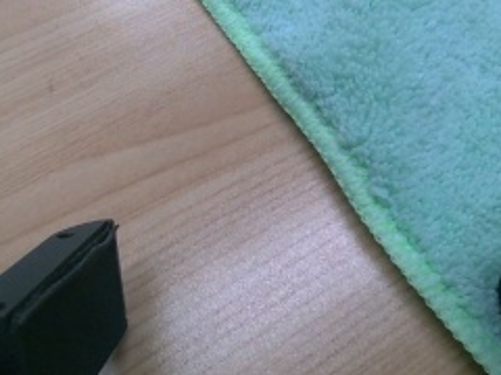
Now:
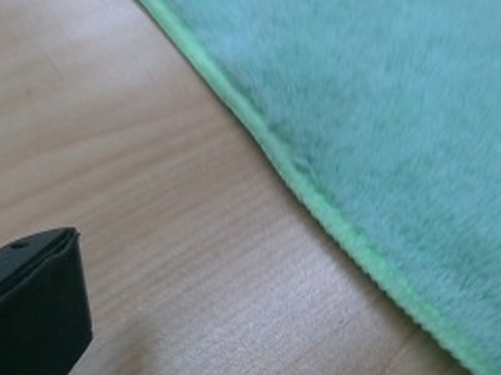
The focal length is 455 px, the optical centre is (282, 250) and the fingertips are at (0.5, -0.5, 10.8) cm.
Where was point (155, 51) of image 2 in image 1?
[198, 37]
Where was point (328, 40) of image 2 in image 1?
[414, 33]
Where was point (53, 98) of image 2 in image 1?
[79, 97]
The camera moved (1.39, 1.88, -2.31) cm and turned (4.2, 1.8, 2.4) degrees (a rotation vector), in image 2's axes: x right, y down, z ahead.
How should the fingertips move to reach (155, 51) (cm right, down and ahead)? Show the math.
Same point in image 1: (198, 37)
Lens distortion: small
With the camera's turn undone = (198, 37) rotated by (-4.2, -1.8, -2.4) degrees = (178, 79)
Parallax in y = 79 - 51 = 28 px
Pixels from centre = 79 - 250 = -171 px
Depth = (focal length * move down - pixels from centre * move ahead) / parallax = (455 * 1.88 - (-171) * (-2.31)) / 28 = (855.4 - 395.01) / 28 = 460.39 / 28 = 16.4 cm
Right of the camera = (x - centre x) * depth / focal length = (155 - 282) * 16.4 / 455 = -4.6 cm
Down from the camera = (y - centre y) * depth / focal length = (51 - 250) * 16.4 / 455 = -7.2 cm
From the fingertips = (right, down, depth) - fingertips = (-4.6, -7.2, 16.4) - (0.5, -0.5, 10.8) = (-5.1, -6.7, 5.6) cm
Between the fingers? no
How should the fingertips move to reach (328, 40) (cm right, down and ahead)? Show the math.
Same point in image 1: (414, 33)
Lens distortion: small
With the camera's turn undone = (414, 33) rotated by (-4.2, -1.8, -2.4) degrees = (387, 69)
Parallax in x = 387 - 328 = 59 px
Pixels from centre = 387 - 282 = 105 px
Depth = (focal length * move right - pixels from centre * move ahead) / parallax = (455 * 1.39 - 105 * (-2.31)) / 59 = (632.45 - (-242.55)) / 59 = 875 / 59 = 14.8 cm
Right of the camera = (x - centre x) * depth / focal length = (328 - 282) * 14.8 / 455 = 1.5 cm
Down from the camera = (y - centre y) * depth / focal length = (40 - 250) * 14.8 / 455 = -6.8 cm
From the fingertips = (right, down, depth) - fingertips = (1.5, -6.8, 14.8) - (0.5, -0.5, 10.8) = (1.0, -6.3, 4.0) cm
Between the fingers? no
